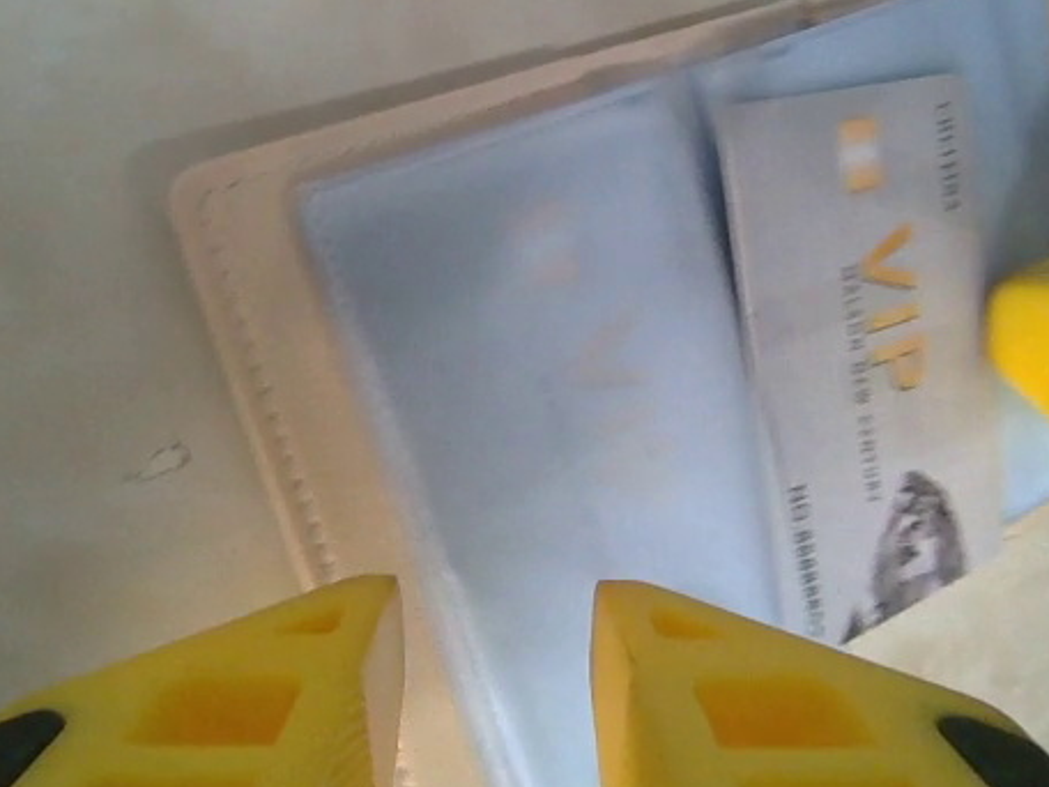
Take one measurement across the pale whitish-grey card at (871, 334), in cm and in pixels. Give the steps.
Real span ≈ 8.4 cm
Edge pixels: (838, 91), (909, 604)
Span in the image = √((909 − 838)² + (604 − 91)²) = 518 px
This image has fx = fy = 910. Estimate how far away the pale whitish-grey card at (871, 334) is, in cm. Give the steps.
Depth = focal length × real span / span in the image = 910 × 8.4 / 518 = 14.8 cm
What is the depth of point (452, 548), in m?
0.12
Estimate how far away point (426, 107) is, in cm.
12.2
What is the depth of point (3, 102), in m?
0.10
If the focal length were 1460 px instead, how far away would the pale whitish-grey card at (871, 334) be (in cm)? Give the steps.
Depth = focal length × real span / span in the image = 1460 × 8.4 / 518 = 23.7 cm
